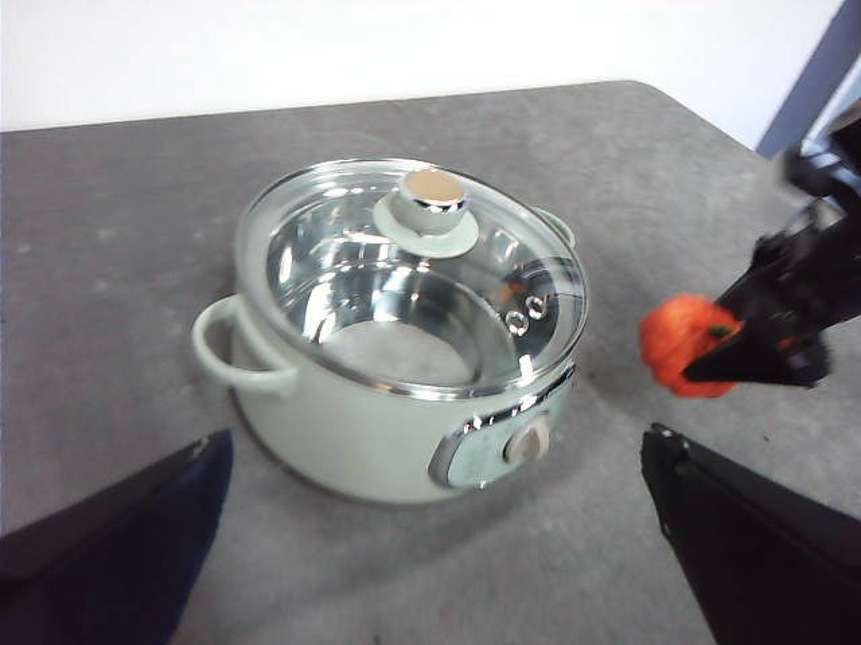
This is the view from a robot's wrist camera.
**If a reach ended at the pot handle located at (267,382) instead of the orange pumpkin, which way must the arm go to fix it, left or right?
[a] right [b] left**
[a]

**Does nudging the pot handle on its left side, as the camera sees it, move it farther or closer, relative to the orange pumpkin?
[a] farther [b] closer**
[b]

